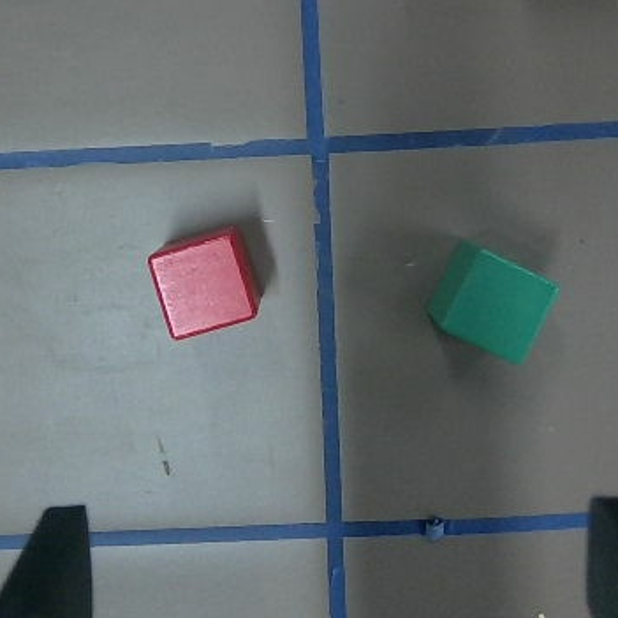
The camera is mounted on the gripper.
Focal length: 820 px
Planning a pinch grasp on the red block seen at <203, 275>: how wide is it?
The width of the red block seen at <203, 275> is 5.1 cm.
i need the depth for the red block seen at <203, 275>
Seen from the camera, the red block seen at <203, 275> lies at a depth of 44.0 cm.
